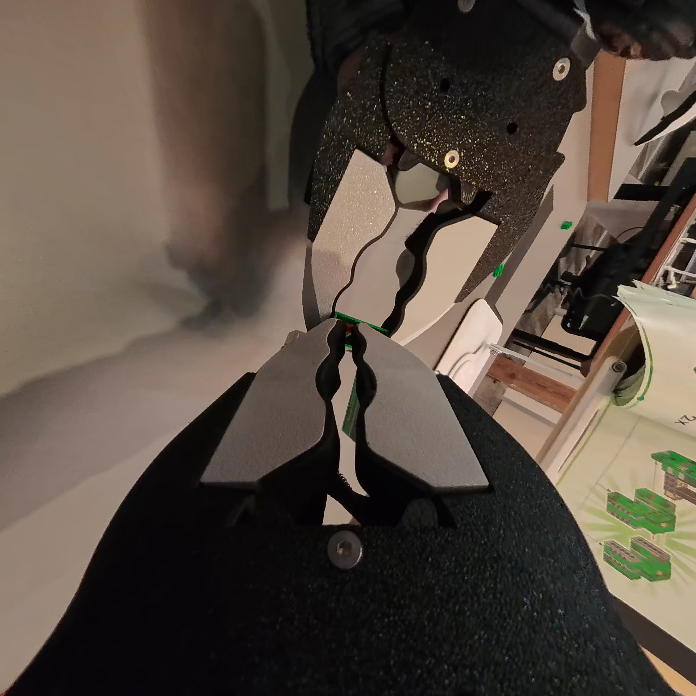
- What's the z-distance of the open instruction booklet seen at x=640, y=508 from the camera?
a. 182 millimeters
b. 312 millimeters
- b
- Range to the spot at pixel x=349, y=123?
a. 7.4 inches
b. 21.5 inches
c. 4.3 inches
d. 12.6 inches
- c
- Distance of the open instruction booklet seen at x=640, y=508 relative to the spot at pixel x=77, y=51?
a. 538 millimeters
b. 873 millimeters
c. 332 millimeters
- a
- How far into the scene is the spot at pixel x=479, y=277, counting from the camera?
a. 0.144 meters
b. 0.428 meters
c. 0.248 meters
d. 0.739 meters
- a
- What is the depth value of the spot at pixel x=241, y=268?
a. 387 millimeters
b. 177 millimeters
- b
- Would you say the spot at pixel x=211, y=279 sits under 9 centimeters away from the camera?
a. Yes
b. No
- b
